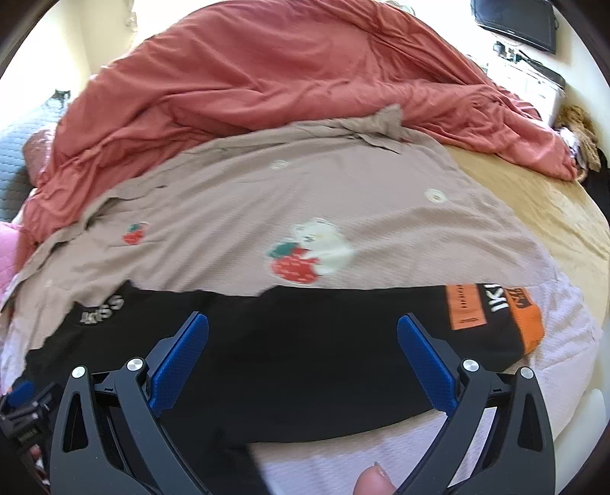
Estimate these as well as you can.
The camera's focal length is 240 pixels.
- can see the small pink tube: nope
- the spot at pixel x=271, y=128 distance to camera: 43 centimeters
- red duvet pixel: x=266, y=76
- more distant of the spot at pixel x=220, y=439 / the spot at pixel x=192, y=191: the spot at pixel x=192, y=191
